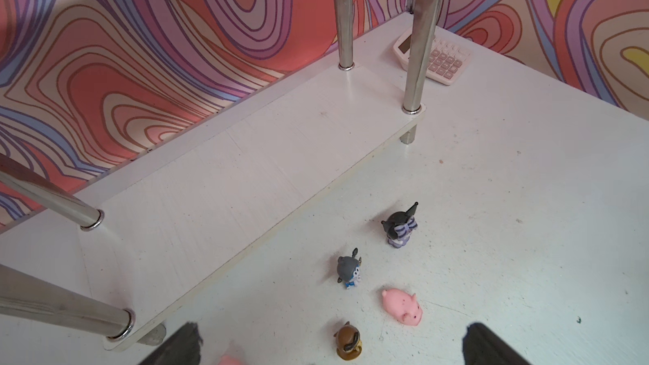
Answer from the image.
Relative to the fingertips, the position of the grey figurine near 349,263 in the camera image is higher.
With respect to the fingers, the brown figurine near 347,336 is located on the right.
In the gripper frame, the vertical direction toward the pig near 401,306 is down.
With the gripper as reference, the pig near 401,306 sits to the right.
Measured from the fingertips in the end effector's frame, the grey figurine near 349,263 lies 0.9in to the right, 5.6in down and 7.6in forward.
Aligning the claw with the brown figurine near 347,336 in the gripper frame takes 0.7in to the right and 6.9in down.
